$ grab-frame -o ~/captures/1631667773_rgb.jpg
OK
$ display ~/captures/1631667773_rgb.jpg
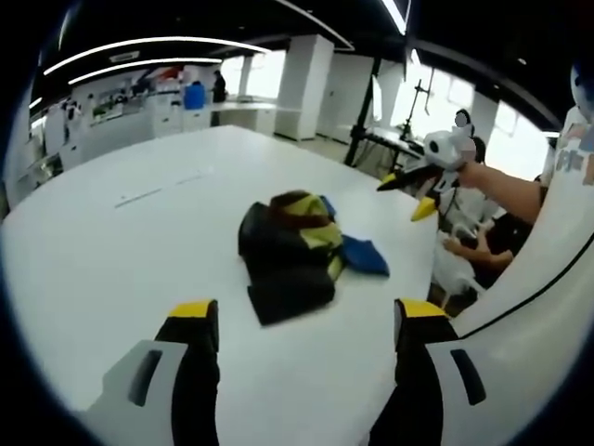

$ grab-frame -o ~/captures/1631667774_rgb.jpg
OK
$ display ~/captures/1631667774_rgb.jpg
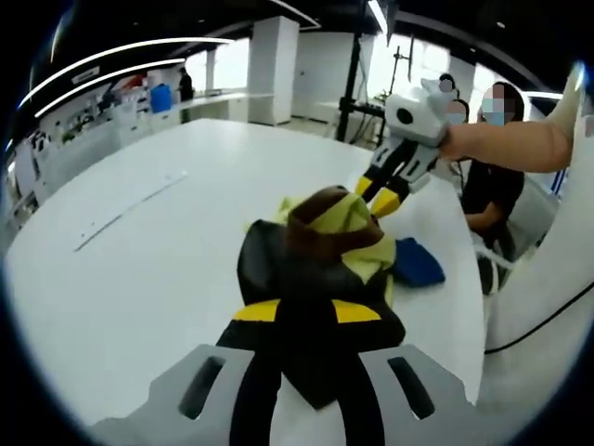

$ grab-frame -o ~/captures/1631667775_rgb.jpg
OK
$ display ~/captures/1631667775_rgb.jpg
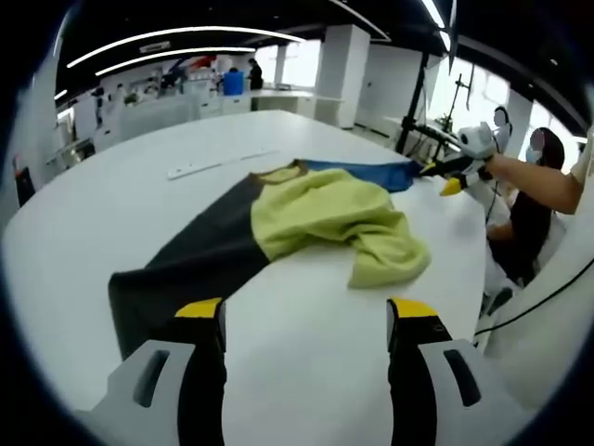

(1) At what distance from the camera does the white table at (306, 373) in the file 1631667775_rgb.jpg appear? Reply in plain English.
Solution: I'd say 0.14 metres.
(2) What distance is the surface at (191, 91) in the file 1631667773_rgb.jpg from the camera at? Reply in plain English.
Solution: Estimated at 1.85 metres.
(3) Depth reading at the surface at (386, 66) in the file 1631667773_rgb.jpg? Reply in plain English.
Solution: Somewhere near 3.25 metres.
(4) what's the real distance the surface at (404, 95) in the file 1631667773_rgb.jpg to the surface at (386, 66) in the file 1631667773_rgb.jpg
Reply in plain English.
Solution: My estimate is 0.83 metres.
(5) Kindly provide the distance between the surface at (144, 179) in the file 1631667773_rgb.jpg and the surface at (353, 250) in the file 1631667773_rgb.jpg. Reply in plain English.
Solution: My estimate is 0.55 metres.
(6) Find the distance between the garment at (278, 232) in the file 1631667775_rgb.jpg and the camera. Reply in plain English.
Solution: About 0.23 metres from the camera.
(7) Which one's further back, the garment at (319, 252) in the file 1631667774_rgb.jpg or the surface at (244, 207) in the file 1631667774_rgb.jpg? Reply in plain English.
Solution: I'd go with the surface at (244, 207) in the file 1631667774_rgb.jpg.
